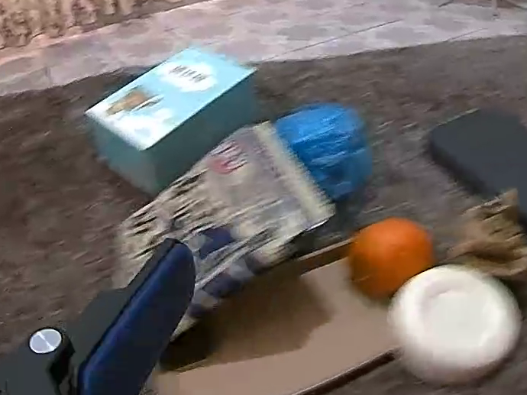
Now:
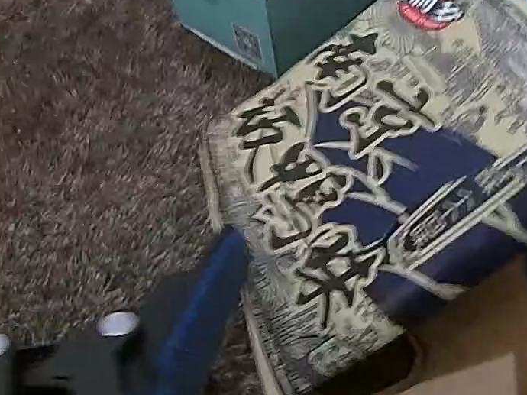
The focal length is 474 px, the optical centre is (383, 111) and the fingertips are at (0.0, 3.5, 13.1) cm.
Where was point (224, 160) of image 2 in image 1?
[124, 241]
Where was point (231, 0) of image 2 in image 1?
[129, 147]
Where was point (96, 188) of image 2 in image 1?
[50, 256]
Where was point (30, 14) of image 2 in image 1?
out of view
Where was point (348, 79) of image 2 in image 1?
[185, 199]
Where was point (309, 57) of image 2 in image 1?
[168, 184]
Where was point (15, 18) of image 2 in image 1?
out of view
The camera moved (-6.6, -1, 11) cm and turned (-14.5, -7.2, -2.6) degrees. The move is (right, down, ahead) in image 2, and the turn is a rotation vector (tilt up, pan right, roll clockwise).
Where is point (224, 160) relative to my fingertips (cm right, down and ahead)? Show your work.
In image 1: (124, 241)
Lens distortion: too large to triangulate
Depth ~ 14.4 cm
Right of the camera ~ -5.0 cm
Down from the camera ~ 1.5 cm
From the fingertips = (right, down, depth) - fingertips = (-5.0, 1.5, 14.4) - (0.0, 3.5, 13.1) = (-5.0, -2.0, 1.3) cm
Would the fingertips close on that exact spot? no
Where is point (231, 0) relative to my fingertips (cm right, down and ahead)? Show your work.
In image 1: (129, 147)
Lens distortion: too large to triangulate
Depth ~ 17.4 cm
Right of the camera ~ -5.9 cm
Down from the camera ~ -4.3 cm
From the fingertips = (right, down, depth) - fingertips = (-5.9, -4.3, 17.4) - (0.0, 3.5, 13.1) = (-5.9, -7.8, 4.3) cm
Would the fingertips close on that exact spot? no
